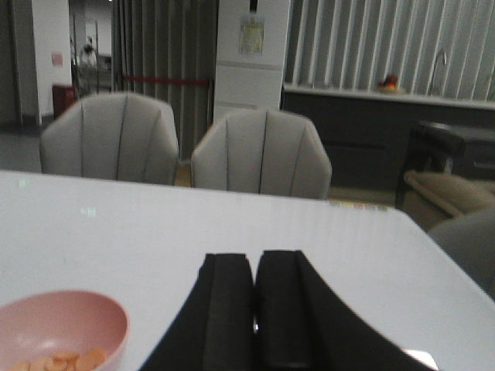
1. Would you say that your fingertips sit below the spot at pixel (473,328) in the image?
no
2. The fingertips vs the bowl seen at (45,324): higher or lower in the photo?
higher
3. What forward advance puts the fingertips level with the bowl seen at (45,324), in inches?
around 8.1 inches
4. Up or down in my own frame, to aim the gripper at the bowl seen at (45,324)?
down
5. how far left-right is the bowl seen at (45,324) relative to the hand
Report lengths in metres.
0.202 metres to the left
